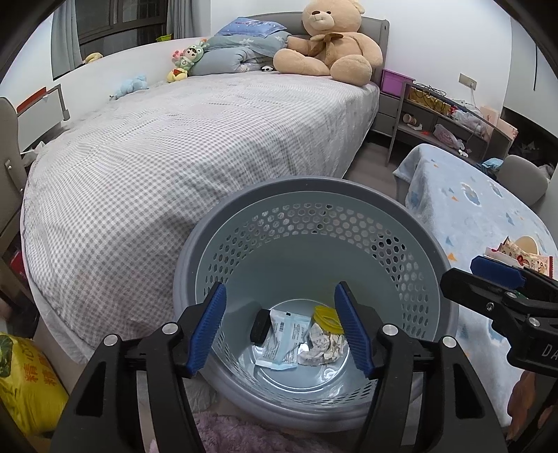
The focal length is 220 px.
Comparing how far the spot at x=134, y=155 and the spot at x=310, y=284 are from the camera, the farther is the spot at x=310, y=284.
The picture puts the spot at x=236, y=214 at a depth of 24 cm.
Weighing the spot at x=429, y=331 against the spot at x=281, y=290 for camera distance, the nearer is the spot at x=429, y=331.
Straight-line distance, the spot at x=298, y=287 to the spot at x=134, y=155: 33 cm.
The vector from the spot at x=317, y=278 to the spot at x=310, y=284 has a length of 2 cm.
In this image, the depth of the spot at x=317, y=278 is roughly 36 cm.
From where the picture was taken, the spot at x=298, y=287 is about 38 cm away.
